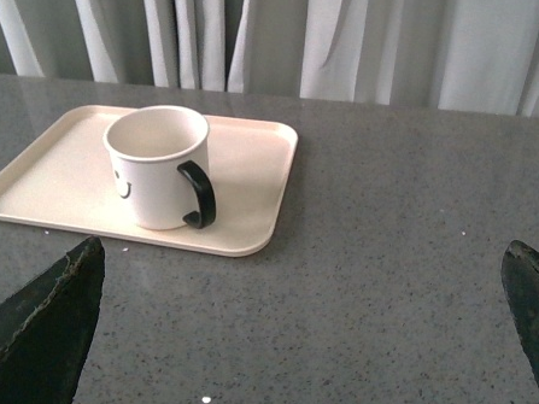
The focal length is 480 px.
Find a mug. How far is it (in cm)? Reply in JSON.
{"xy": [158, 142], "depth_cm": 48.7}
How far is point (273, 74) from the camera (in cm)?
69.3
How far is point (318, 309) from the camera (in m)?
0.376
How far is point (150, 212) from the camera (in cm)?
43.6
